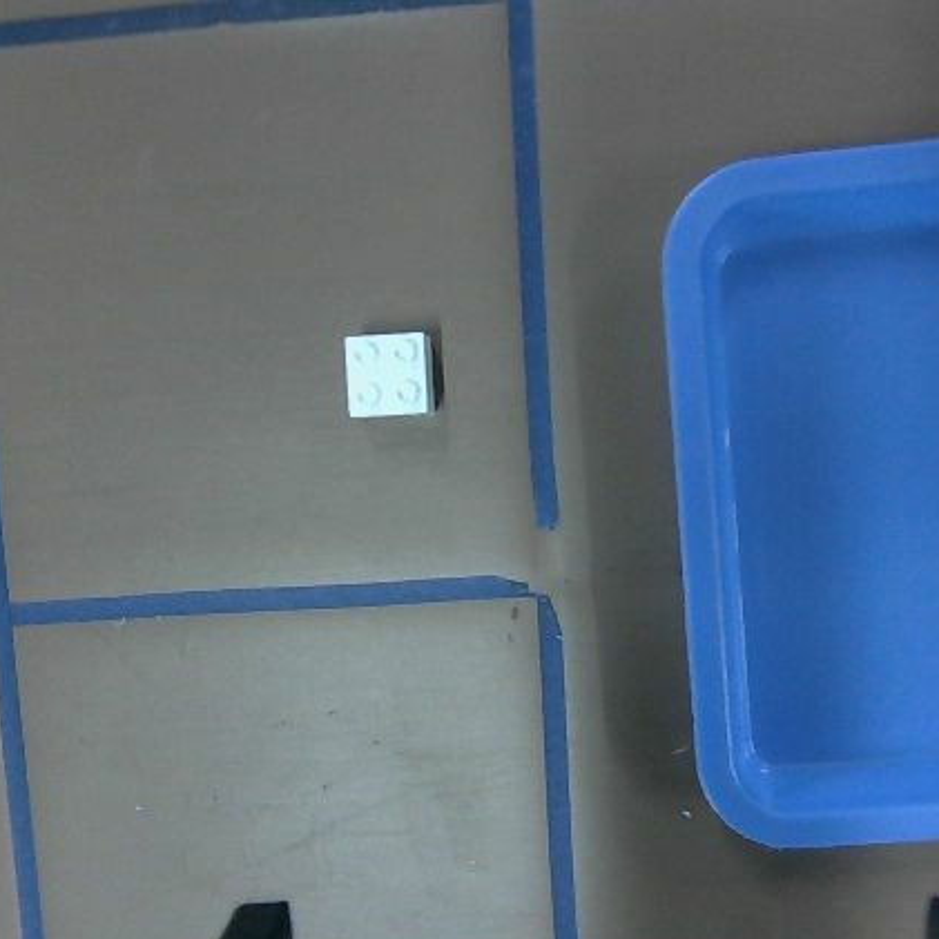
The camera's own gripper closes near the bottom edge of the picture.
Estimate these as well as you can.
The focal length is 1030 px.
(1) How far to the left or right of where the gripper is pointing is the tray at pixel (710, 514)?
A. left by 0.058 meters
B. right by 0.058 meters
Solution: B. right by 0.058 meters
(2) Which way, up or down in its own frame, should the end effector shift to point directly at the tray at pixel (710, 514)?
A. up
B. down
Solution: A. up
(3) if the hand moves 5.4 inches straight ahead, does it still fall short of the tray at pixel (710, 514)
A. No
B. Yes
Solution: B. Yes
